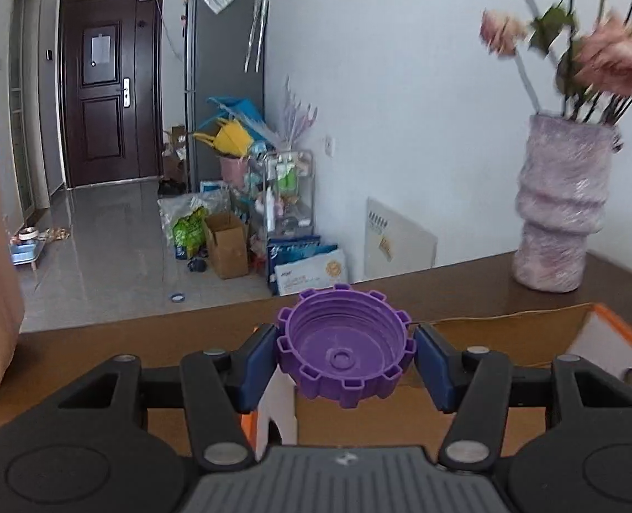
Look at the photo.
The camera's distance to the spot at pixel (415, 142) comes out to 1196 mm.
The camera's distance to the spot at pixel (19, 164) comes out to 2774 mm.
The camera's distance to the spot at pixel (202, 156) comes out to 2790 mm.
